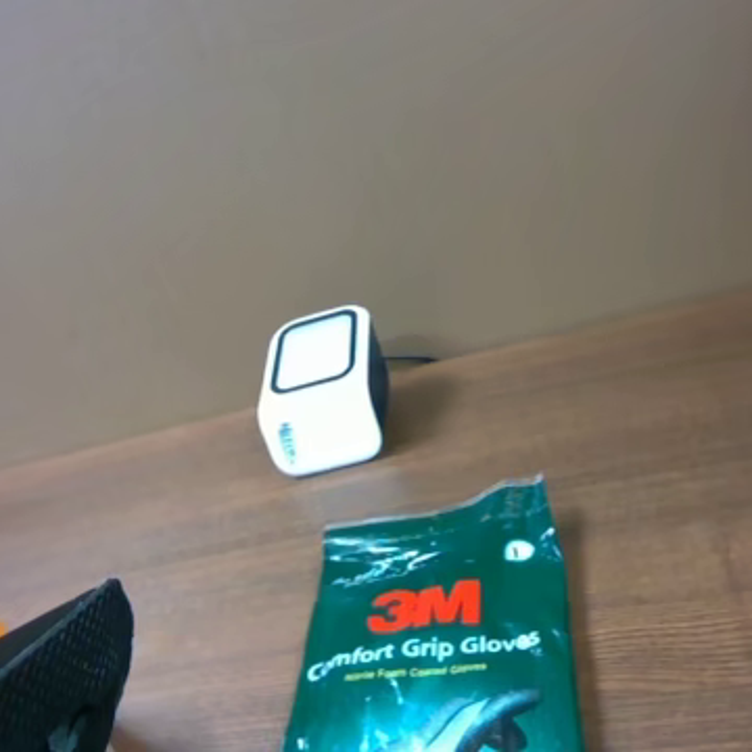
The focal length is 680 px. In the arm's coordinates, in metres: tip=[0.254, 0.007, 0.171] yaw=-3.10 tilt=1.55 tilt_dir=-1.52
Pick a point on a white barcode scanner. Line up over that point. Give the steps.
White barcode scanner: pixel (318, 391)
Going straight down, the gripper lands: below the picture
Error right in the picture ~ -0.148 m
Error up in the picture ~ 0.380 m
Picture right, in the arm's axes = (cos(yaw), sin(yaw)) = (cos(-3.10), sin(-3.10)) = (-0.999, -0.042)
Picture up, in the arm's axes = (-sin(yaw), cos(yaw)) = (0.042, -0.999)
Move = error right * picture right + error up * picture up = -0.148 * (-0.999, -0.042) + 0.380 * (0.042, -0.999) = (0.164, -0.373) m
Target = tip + move = (0.254, 0.007) + (0.164, -0.373) = (0.418, -0.366) m
Length of the move = sqrt(0.164**2 + (-0.373)**2) = 0.407 m
Lined up to begin with (within 0.02 m)? 0.407 >= 0.02, so no
